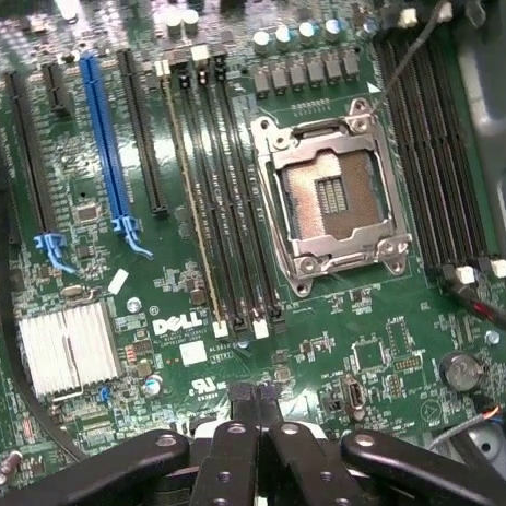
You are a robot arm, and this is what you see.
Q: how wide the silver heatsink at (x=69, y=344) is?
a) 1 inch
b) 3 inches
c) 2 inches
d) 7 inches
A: c
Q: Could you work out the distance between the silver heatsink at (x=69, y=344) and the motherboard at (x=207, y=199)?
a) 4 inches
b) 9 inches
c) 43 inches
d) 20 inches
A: a
